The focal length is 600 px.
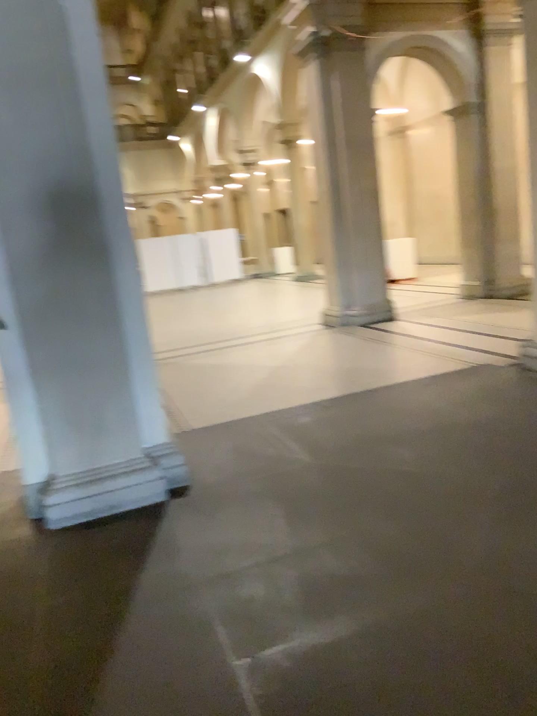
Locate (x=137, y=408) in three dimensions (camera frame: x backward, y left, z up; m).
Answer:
(-3.80, 0.83, -0.37)

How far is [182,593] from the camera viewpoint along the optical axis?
2.70 meters

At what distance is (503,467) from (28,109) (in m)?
3.38

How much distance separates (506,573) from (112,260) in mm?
2650

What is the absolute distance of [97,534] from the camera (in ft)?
11.1

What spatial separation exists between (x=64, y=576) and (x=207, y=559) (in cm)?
72

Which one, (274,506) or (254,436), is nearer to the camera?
(274,506)

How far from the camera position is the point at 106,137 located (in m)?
3.56

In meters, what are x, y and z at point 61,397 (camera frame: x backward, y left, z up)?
(-3.55, 1.23, -0.28)

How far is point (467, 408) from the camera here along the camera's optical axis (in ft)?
15.3

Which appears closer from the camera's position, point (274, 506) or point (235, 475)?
point (274, 506)

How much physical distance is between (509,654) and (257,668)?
0.89 metres

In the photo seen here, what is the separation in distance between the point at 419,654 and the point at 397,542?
0.77 meters

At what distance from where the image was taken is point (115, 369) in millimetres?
3629

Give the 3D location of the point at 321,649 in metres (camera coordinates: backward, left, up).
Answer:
(-2.23, -0.20, -1.12)

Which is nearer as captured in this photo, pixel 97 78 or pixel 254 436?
pixel 97 78

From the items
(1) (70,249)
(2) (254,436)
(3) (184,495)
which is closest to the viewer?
(1) (70,249)

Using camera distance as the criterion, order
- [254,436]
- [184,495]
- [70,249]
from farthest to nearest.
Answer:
1. [254,436]
2. [184,495]
3. [70,249]

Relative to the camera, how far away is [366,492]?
3.47m

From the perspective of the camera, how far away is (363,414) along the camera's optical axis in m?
4.86

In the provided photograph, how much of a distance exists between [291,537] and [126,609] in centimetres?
89

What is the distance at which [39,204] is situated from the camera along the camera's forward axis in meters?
3.33

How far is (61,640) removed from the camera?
247 cm
